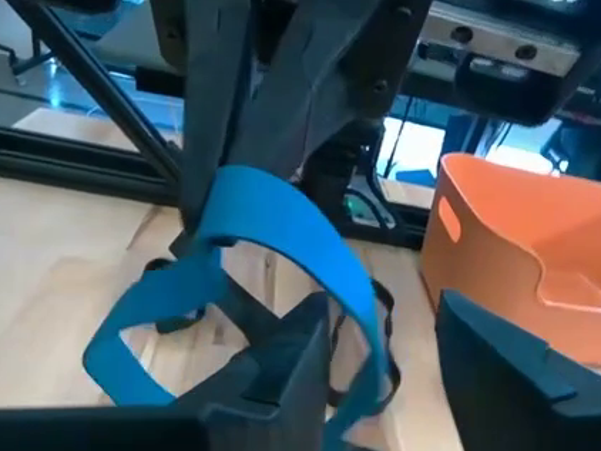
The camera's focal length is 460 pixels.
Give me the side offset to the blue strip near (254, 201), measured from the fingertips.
About 2.8 cm left.
